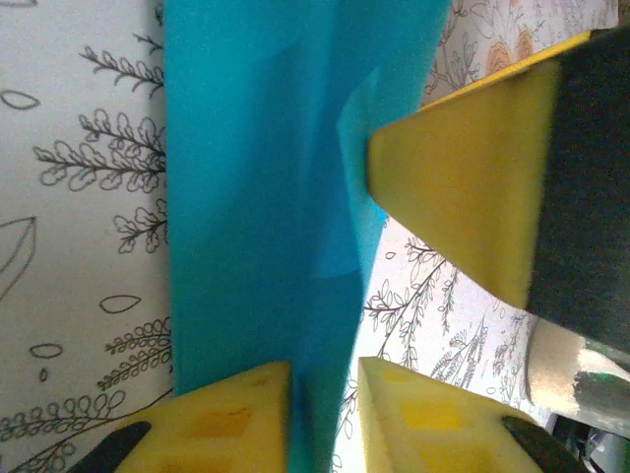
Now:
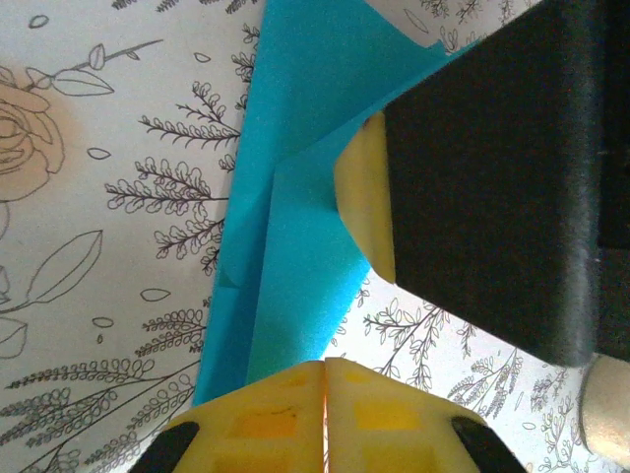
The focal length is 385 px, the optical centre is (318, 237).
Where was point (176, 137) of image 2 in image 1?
[137, 82]
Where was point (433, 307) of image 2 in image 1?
[420, 286]
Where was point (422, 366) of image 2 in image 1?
[410, 348]
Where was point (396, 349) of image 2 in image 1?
[387, 334]
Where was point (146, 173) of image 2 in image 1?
[96, 133]
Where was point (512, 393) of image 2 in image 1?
[479, 362]
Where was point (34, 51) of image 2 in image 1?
out of view
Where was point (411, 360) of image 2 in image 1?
[401, 343]
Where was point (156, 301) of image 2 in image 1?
[121, 311]
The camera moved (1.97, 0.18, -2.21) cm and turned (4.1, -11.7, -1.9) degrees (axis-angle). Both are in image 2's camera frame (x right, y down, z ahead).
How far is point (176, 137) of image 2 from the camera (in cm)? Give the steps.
Match in image 1: (137, 82)
Lens distortion: small
With the camera's turn undone = (137, 82) rotated by (-4.1, 11.7, 1.9) degrees = (233, 118)
Disparity in x = 233 - 176 = 57 px
Pixels from centre = 233 - 318 = -85 px
Depth = (focal length · move right - pixels from centre · move ahead) / disparity = (385 · 1.97 - (-85) · (-2.21)) / 57 = (758.45 - 187.85) / 57 = 570.6 / 57 = 10.0 cm
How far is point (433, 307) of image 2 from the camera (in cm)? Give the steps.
Match in image 1: (420, 286)
Lens distortion: small
With the camera's turn undone = (420, 286) rotated by (-4.1, 11.7, 1.9) degrees = (510, 325)
Disparity in x = 510 - 433 = 77 px
Pixels from centre = 510 - 318 = 192 px
Depth = (focal length · move right - pixels from centre · move ahead) / disparity = (385 · 1.97 - 192 · (-2.21)) / 77 = (758.45 - (-424.32)) / 77 = 1182.77 / 77 = 15.4 cm
